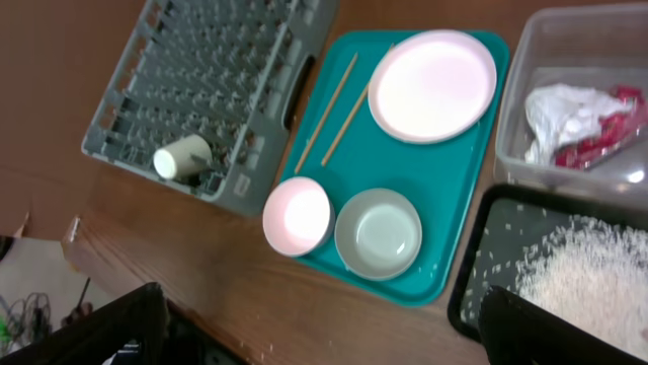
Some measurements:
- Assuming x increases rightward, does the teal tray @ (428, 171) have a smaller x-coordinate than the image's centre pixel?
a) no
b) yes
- a)
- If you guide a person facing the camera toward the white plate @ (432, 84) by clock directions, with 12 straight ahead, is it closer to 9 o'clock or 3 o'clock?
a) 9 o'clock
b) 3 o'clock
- a)
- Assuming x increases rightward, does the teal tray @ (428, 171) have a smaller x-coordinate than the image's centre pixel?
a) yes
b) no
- b)
